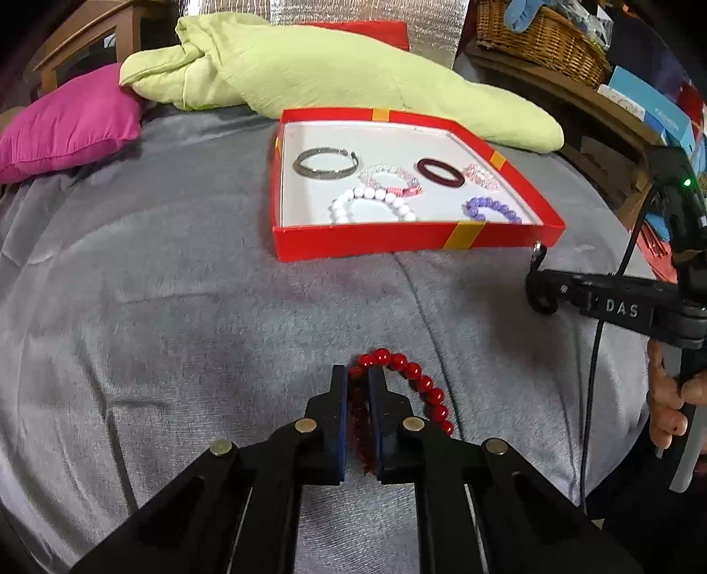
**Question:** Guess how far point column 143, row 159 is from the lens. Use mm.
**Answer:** ~292 mm

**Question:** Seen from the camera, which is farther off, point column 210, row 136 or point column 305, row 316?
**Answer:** point column 210, row 136

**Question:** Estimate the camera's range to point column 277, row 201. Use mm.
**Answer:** ~187 mm

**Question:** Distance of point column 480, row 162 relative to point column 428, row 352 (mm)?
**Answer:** ~299 mm

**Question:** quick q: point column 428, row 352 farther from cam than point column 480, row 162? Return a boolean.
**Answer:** false

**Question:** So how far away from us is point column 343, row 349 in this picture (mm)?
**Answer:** ~143 mm

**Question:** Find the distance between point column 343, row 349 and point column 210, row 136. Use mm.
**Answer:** ~417 mm

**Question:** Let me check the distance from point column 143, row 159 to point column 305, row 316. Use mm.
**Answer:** ~417 mm

